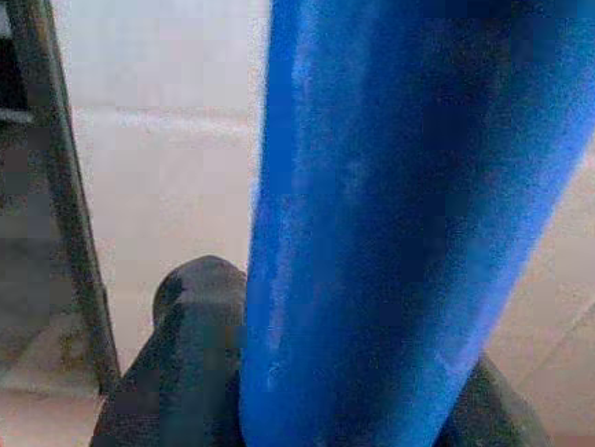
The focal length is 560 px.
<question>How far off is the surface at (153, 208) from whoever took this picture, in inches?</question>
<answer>~20.6 in</answer>
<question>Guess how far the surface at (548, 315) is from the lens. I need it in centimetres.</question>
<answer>~63.4 cm</answer>
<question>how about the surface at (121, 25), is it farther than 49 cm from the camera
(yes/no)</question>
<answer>no</answer>
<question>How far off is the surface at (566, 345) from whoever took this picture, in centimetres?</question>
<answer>~67.9 cm</answer>
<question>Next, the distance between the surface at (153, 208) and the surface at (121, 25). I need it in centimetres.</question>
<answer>~18.5 cm</answer>
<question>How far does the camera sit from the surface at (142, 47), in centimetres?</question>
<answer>~39.8 cm</answer>
